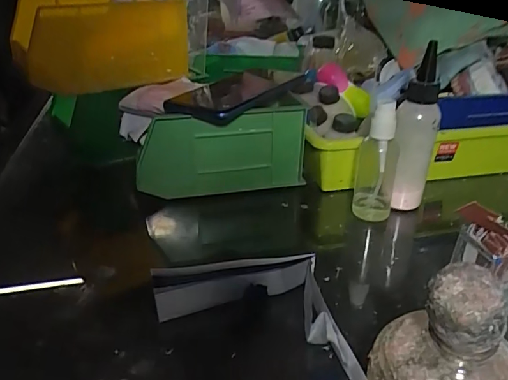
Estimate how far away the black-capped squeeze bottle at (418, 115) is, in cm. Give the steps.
Opposite edges: (430, 41), (417, 207)
Physical size ≈ 14.7 cm
Size in pixels = √((430 - 417)² + (207 - 41)²) = 167 px
Focal length ≈ 440 px
Depth = focal length × physical size / size in pixels = 440 × 14.7 / 167 = 38.7 cm
